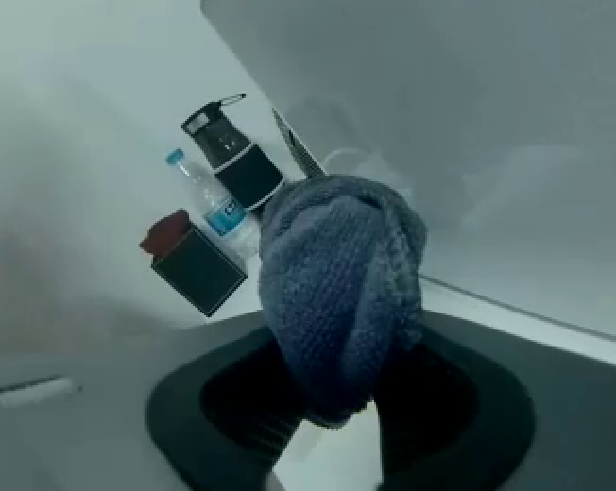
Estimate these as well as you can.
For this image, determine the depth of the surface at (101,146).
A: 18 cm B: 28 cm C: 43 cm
C
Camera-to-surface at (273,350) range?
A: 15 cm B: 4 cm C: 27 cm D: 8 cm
D
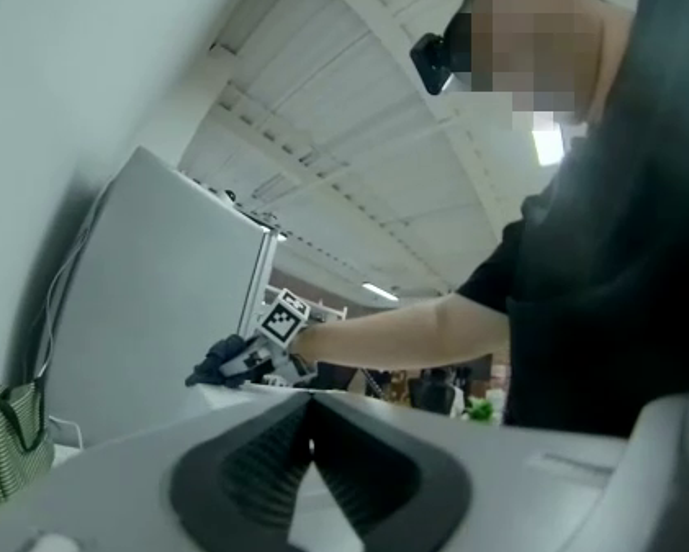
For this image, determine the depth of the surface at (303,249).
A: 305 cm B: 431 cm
B
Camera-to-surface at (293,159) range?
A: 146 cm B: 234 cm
B
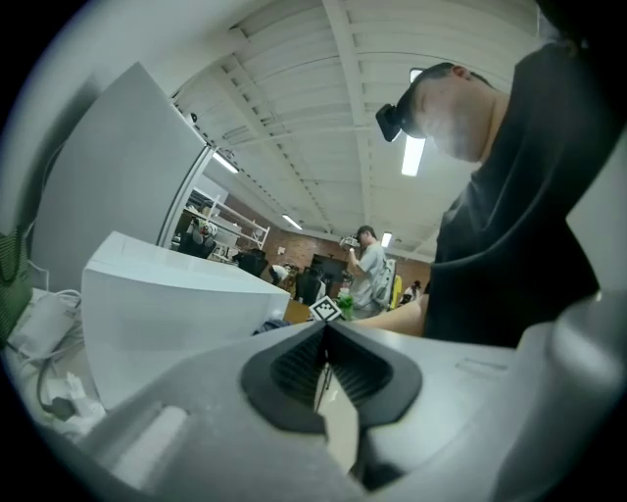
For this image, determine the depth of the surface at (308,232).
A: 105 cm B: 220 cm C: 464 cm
C
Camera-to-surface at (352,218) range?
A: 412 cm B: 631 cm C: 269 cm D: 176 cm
A
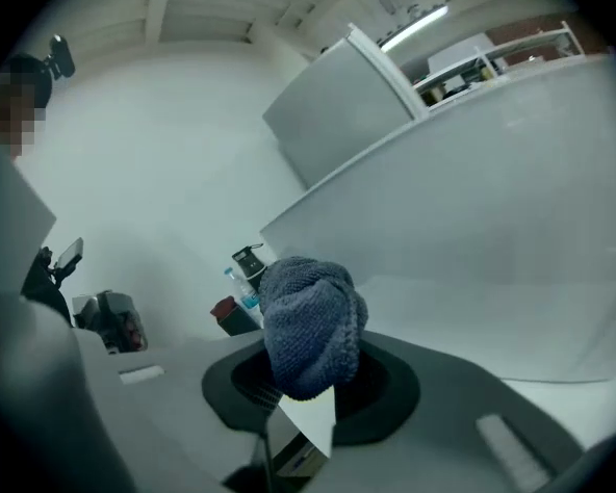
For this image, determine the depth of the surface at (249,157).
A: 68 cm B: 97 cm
A
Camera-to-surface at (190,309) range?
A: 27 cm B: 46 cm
B
